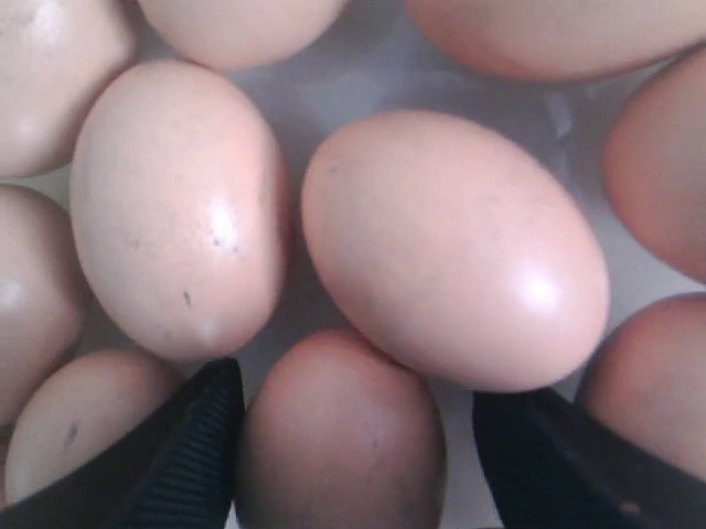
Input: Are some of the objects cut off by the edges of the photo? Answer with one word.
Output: Yes
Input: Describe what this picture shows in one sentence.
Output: Several smooth brown eggs lie on a pale grey surface, with the dark fingers of a gripper reaching in from the bottom edge.
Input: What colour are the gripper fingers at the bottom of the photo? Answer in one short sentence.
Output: The gripper fingers are black.
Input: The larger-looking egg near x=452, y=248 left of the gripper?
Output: no
